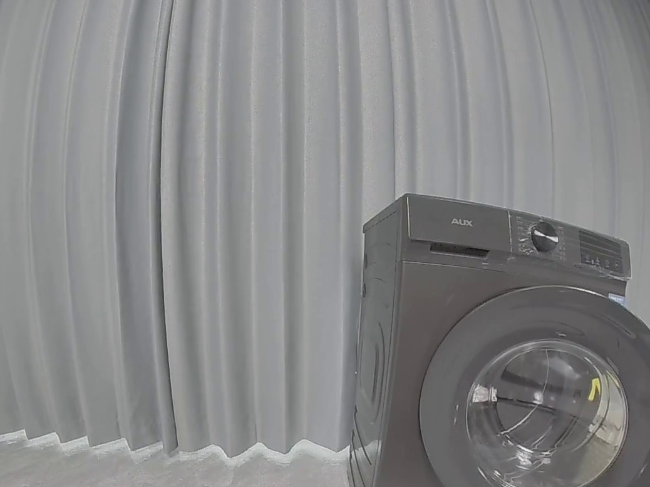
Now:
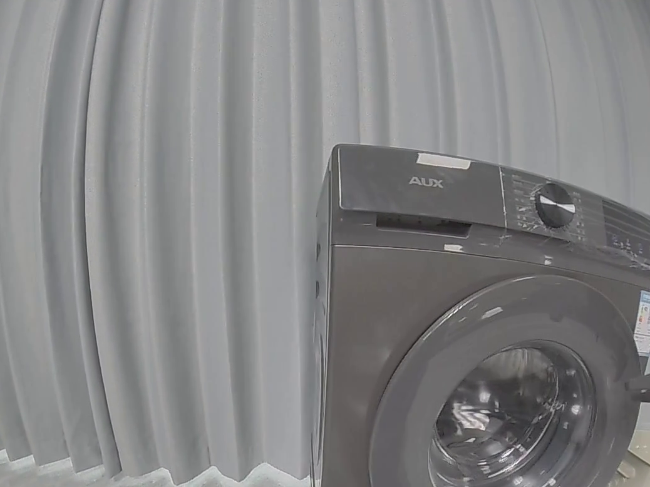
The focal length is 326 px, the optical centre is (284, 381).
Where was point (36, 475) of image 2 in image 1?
[90, 454]
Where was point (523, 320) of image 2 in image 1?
[522, 313]
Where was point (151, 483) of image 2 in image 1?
[204, 457]
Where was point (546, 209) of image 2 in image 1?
[538, 239]
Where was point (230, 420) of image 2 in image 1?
[280, 399]
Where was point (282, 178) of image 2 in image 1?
[332, 198]
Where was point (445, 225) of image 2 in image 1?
[473, 250]
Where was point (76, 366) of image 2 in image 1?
[141, 351]
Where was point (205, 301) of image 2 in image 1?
[264, 297]
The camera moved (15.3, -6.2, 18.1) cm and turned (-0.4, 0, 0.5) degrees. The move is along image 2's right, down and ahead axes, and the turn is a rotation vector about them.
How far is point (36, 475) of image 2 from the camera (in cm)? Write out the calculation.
Same point in image 1: (90, 454)
Lens distortion: too large to triangulate
Estimated depth ≈ 103.7 cm
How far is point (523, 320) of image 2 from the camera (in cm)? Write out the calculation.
Same point in image 1: (522, 313)
Lens distortion: too large to triangulate
Estimated depth ≈ 38.2 cm
